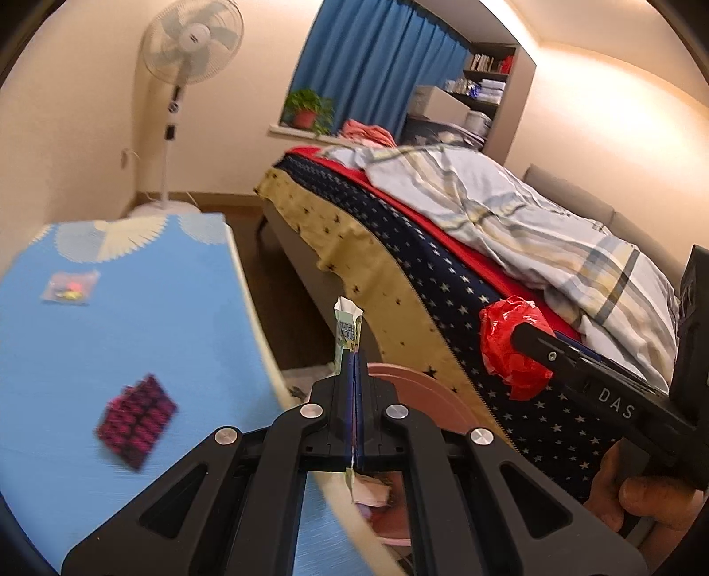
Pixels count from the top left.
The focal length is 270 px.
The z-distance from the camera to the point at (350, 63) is 167cm.
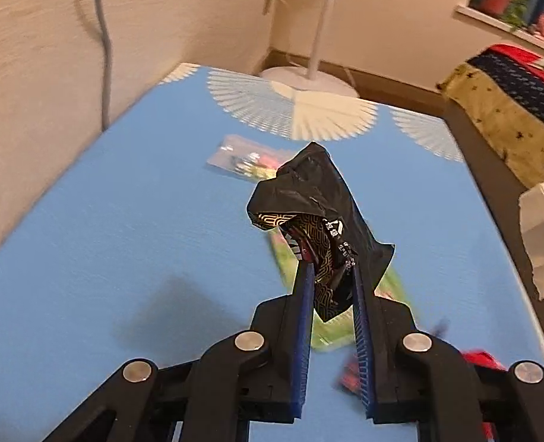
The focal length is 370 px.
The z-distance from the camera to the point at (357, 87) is 146cm.
